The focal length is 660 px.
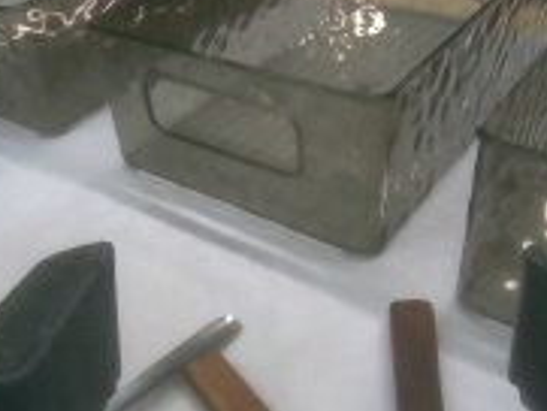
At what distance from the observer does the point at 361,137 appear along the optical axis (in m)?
0.247

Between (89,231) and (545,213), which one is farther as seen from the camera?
(89,231)

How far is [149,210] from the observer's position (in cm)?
31.5

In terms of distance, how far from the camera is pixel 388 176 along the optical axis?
0.260 metres

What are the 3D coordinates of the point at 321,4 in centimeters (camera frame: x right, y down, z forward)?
(3.3, -14.0, 46.9)

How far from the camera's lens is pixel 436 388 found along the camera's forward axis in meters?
0.215

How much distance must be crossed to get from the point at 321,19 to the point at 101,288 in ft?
1.367

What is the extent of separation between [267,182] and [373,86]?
0.139 metres

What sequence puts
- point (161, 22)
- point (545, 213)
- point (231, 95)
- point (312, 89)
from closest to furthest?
point (545, 213), point (312, 89), point (231, 95), point (161, 22)

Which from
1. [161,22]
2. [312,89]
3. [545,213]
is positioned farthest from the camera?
[161,22]

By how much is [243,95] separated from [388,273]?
0.308 feet

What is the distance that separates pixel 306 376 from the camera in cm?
23.3

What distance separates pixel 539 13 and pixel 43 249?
29.2cm

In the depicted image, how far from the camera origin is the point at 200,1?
1.195 ft

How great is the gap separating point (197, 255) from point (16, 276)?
80 mm

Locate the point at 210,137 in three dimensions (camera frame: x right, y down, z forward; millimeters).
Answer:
(-32, -34, 331)

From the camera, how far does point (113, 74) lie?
1.016ft

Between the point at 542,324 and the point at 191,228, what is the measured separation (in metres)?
0.225

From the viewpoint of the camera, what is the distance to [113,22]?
1.030ft

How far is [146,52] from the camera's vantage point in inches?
11.23

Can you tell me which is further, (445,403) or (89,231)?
(89,231)

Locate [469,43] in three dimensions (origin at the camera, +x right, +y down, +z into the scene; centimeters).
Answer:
(8.5, -7.0, 29.0)

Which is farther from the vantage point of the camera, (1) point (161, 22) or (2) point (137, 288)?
(1) point (161, 22)
